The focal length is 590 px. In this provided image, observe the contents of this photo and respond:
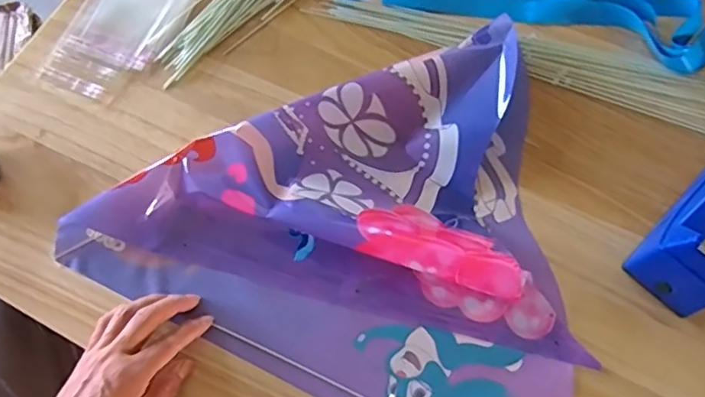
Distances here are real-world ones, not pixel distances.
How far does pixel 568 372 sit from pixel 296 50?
1.423 feet

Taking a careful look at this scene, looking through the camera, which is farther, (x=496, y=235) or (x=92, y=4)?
(x=92, y=4)

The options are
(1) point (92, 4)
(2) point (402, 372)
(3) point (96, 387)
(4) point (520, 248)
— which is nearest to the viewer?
(3) point (96, 387)

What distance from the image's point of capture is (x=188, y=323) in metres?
0.515

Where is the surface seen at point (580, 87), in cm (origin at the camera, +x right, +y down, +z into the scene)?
(24.5, -11.9, 65.6)

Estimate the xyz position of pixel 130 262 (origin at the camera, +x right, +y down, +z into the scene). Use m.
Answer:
(-0.214, 0.062, 0.557)

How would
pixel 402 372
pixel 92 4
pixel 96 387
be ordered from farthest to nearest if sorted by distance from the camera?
pixel 92 4 > pixel 402 372 > pixel 96 387

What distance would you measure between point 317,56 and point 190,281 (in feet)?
0.949

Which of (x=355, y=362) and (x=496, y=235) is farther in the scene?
(x=496, y=235)

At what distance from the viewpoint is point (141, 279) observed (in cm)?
55.3

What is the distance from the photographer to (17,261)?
554 millimetres

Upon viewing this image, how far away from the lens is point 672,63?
0.664 meters

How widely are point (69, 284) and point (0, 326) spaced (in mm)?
99

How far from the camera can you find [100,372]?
45.9 centimetres

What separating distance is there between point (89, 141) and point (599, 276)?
530 mm

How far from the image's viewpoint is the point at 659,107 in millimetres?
646

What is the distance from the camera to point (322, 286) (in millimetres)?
553

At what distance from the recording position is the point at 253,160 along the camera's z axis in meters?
0.575

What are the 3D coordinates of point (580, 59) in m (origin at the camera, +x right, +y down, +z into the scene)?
(0.249, -0.152, 0.668)

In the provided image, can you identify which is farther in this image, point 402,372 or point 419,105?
point 419,105

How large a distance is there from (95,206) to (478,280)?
0.364 metres

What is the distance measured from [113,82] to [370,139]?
28.5 centimetres

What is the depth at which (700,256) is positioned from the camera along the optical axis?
49.1 centimetres
